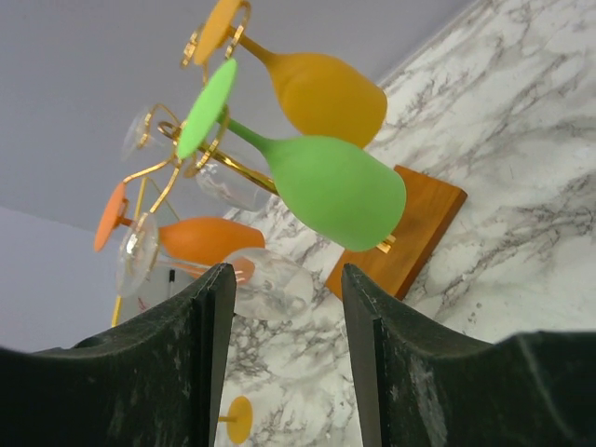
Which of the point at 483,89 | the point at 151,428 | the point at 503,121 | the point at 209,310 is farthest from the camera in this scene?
the point at 483,89

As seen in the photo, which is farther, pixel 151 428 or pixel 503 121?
pixel 503 121

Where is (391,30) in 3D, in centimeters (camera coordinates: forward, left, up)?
(60.4, -15.2, 32.7)

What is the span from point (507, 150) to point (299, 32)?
1.212 ft

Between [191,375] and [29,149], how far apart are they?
2.712 feet

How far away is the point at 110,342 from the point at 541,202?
17.37 inches

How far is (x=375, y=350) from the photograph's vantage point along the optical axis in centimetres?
7.8

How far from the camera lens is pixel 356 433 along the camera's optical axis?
458 millimetres

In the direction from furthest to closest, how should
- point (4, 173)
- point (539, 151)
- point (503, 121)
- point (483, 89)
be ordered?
point (4, 173) → point (483, 89) → point (503, 121) → point (539, 151)

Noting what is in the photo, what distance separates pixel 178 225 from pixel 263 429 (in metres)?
0.38

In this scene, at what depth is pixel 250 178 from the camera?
35.1cm

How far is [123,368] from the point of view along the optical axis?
58 millimetres

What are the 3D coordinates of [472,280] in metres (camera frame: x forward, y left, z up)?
(0.419, -0.198, -0.063)

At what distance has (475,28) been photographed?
1.794 ft

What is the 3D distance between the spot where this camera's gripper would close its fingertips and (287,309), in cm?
22.4

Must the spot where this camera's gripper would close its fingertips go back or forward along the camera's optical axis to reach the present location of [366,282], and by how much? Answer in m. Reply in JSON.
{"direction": "back", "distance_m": 0.032}

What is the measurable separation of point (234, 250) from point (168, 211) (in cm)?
45.4

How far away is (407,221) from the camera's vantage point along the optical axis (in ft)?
1.61

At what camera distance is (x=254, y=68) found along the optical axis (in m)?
0.63

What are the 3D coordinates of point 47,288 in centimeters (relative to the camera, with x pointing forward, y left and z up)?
(81.9, 57.4, -14.1)

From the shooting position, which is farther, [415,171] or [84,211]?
[84,211]

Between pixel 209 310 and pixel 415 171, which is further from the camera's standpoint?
pixel 415 171

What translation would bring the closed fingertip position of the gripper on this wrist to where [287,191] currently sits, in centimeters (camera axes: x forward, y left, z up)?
(13.4, 0.5, 4.6)

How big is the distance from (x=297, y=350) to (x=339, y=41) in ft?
1.69

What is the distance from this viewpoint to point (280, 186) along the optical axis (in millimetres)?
284

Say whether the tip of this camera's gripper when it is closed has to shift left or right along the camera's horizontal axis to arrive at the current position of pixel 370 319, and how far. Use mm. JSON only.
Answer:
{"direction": "right", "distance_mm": 22}

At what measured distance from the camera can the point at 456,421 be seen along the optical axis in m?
0.04
